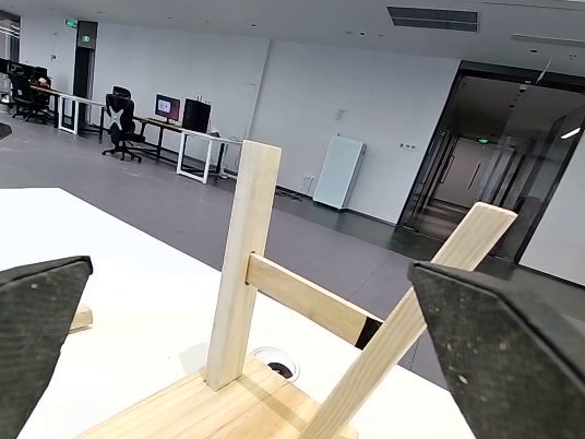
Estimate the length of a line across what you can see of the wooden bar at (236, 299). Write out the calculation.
Actual span: about 21.1 cm
Edges: (221, 386), (263, 144)
Apparent span = sqrt((263 - 221)^2 + (386 - 144)^2) = 246 px
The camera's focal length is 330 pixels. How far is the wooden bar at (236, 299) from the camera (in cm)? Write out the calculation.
Depth = focal length * actual span / apparent span = 330 * 21.1 / 246 = 28.3 cm
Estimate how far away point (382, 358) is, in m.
0.211
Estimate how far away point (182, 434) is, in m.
0.247
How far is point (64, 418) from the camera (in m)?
0.251
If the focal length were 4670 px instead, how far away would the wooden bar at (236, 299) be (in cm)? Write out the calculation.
Depth = focal length * actual span / apparent span = 4670 * 21.1 / 246 = 400.6 cm
